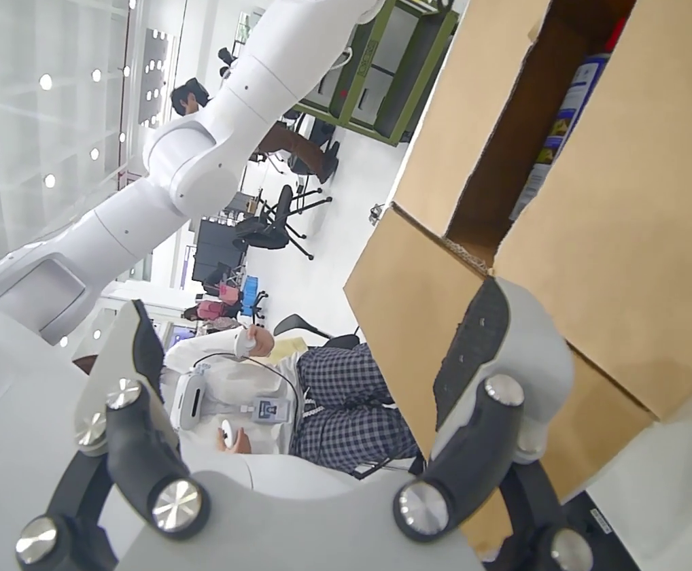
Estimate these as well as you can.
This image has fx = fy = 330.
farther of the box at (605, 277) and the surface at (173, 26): surface at (173, 26)
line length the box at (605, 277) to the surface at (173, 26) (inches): 286.3
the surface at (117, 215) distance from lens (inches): 14.6
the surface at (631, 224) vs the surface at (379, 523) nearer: surface at (379, 523)
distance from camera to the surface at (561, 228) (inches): 7.3
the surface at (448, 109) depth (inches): 11.8
